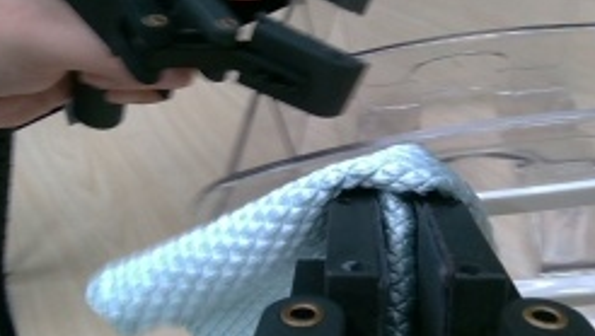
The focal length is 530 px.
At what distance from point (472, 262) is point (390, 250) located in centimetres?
1.9

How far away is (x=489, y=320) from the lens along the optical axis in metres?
0.07

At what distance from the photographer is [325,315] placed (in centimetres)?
6.6

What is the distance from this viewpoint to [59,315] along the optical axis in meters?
0.30

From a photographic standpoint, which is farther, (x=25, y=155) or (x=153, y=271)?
(x=25, y=155)

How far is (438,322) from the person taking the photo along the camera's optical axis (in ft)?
0.24

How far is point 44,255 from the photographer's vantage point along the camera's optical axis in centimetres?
34.3

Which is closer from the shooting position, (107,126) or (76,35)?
(76,35)

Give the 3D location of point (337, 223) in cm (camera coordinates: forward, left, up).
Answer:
(8.4, -0.7, -0.9)

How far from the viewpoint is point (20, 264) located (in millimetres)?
341

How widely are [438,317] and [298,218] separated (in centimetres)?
3.0

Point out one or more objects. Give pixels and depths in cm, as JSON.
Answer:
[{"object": "cloth", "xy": [228, 264], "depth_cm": 9.4}]

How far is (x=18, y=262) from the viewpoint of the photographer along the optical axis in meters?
0.34

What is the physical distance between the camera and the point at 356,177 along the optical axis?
0.297 ft

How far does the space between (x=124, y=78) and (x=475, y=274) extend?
0.16m

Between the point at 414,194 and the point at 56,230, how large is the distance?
0.33 meters

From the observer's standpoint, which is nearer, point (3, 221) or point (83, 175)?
point (3, 221)

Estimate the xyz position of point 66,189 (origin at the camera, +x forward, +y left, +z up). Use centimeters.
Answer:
(39.4, 16.6, -1.6)
